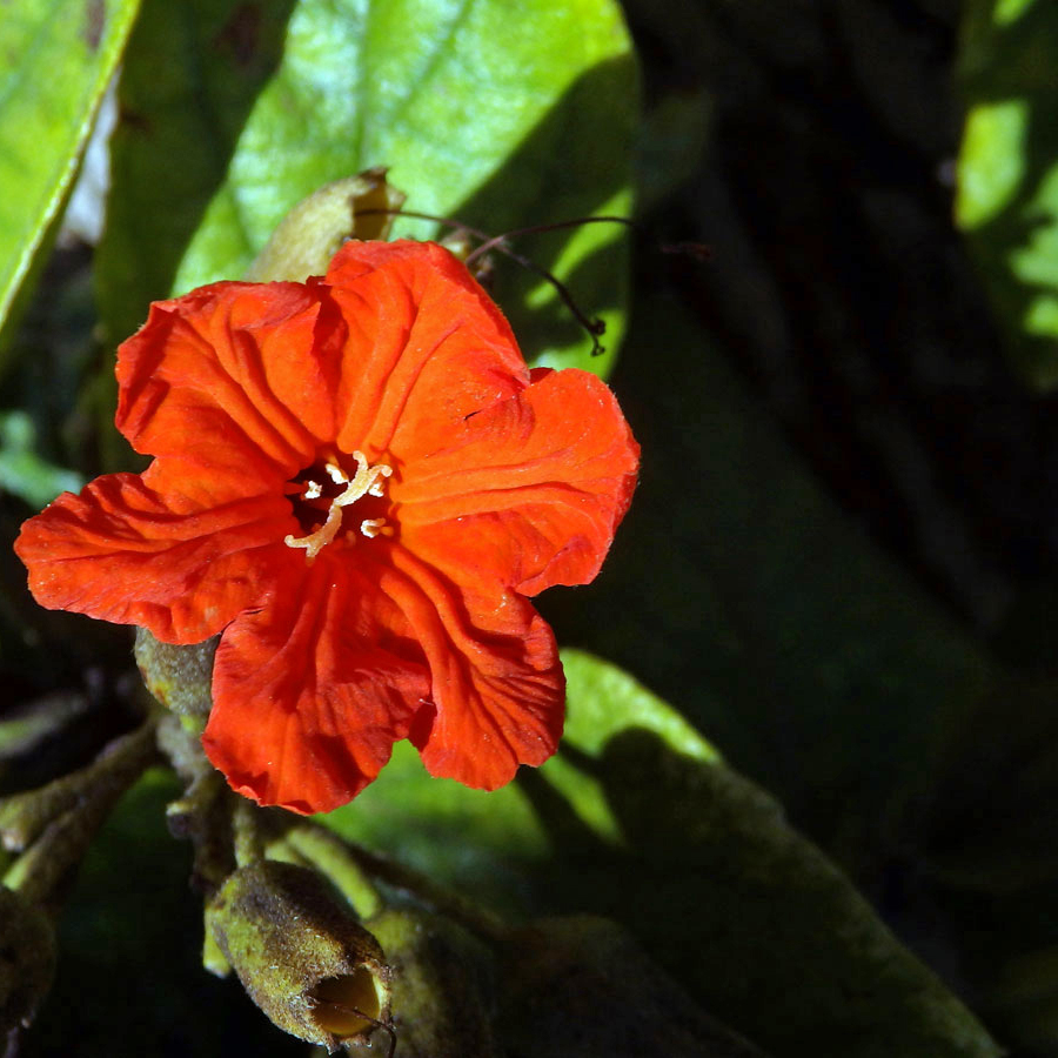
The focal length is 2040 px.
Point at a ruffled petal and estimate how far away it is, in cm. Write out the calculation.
Position in the image: (161, 551)
Opposite edges: (17, 551), (296, 551)
Size in pixels = 296 - 17 = 279 px
True size ≈ 1.8 cm
Distance = focal length · true size / size in pixels = 2040 · 1.8 / 279 = 13.2 cm
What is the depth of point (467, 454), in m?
0.137
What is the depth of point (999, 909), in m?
0.195
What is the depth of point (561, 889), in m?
0.165
